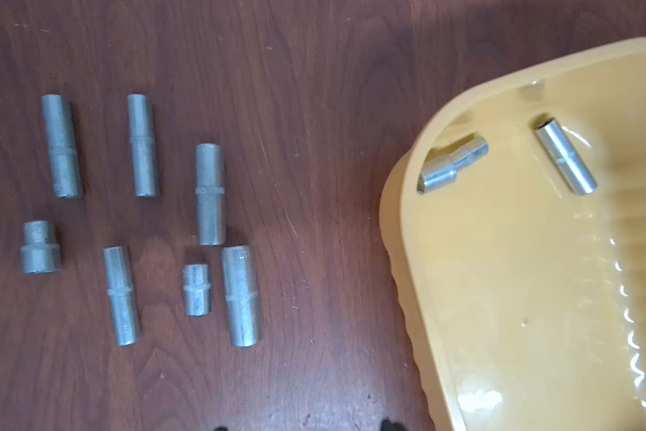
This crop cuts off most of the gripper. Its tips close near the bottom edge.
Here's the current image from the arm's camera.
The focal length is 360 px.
In this camera frame, is the slim socket at (54, 103) above or below where the gripper is pointing, i.e. should it move up or down? Answer: up
For the slim socket at (54, 103), what's the left/right correction for the gripper? [metres] Answer: 0.126 m to the left
How far should I advance the hand so its fingertips are level with the slim socket at (54, 103)? [metres] Answer: approx. 0.120 m
Distance between end-effector fingertips and the long socket at (115, 254)? [metres] Answer: approx. 0.137 m
